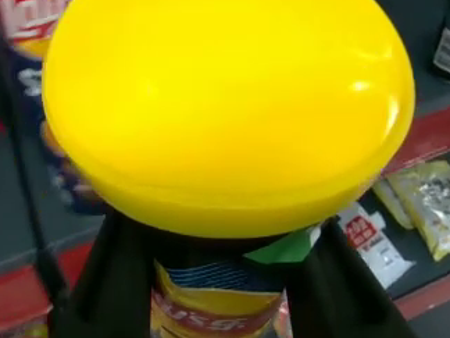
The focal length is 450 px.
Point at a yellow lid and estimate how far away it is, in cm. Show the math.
Position in the image: (228, 84)
Endpoints: (43, 91), (413, 91)
Apparent span = 413 - 43 = 370 px
Physical span ~ 5.7 cm
Distance = focal length * physical span / apparent span = 450 * 5.7 / 370 = 6.9 cm
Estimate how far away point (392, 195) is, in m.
0.83
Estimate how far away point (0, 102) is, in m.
0.44
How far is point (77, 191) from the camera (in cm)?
33.1
